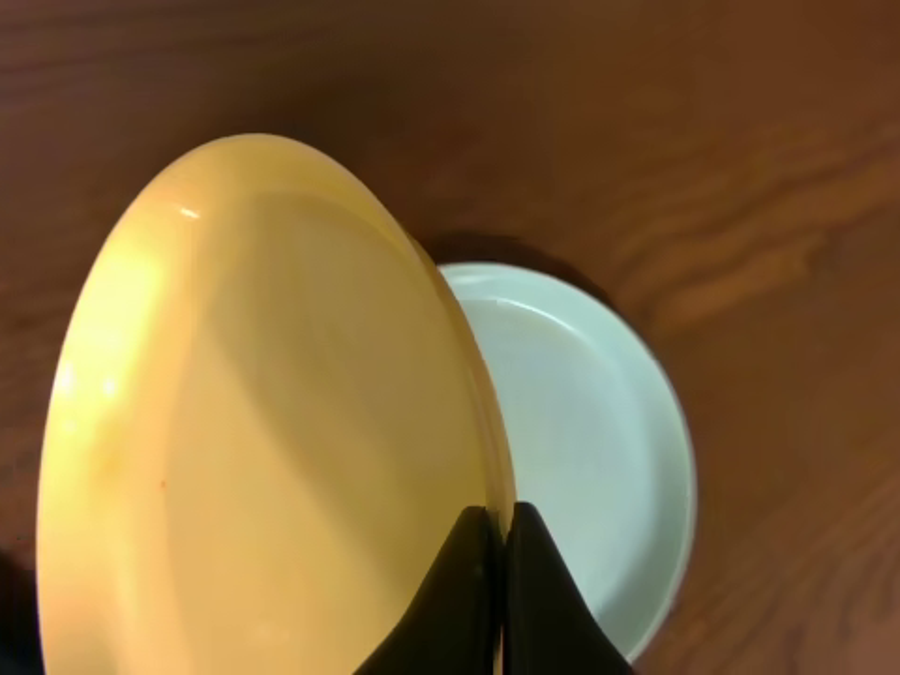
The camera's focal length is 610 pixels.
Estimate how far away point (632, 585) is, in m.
0.27
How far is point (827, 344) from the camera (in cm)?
32.2
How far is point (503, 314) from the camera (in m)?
0.27
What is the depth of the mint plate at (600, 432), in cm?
26.3
